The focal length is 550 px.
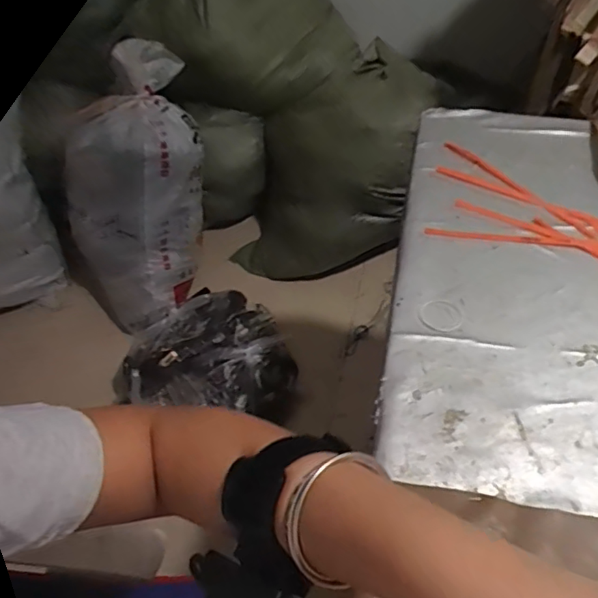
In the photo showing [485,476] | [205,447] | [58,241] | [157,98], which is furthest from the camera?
[58,241]

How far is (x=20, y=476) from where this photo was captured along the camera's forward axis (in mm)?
269

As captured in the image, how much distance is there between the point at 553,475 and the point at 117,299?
119.7 centimetres

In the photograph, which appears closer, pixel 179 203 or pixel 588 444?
pixel 588 444

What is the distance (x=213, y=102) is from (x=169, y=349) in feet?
2.27

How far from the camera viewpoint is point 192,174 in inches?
51.83

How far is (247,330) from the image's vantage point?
1302mm

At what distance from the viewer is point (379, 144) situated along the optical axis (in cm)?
121.9

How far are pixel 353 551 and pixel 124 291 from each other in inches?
49.92

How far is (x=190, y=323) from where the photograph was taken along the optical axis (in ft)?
4.13

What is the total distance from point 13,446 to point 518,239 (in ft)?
1.70

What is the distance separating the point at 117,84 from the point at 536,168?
1.04 meters

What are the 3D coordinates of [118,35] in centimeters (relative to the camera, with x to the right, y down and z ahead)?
(-40.1, -58.5, 121.7)

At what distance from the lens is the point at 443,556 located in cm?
19.8

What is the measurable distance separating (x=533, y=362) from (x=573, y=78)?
63.0 cm

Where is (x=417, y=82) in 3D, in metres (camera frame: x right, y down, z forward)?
(0.266, -0.486, 1.228)

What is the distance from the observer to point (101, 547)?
1.648 feet

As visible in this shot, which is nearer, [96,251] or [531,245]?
[531,245]

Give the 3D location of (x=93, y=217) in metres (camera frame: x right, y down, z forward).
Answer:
(-0.482, -0.191, 1.282)

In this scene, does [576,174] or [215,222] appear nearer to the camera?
[576,174]

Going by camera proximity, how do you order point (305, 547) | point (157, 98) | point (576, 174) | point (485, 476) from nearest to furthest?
point (305, 547) < point (485, 476) < point (576, 174) < point (157, 98)

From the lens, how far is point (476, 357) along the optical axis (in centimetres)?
50.1

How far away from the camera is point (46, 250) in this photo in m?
1.41
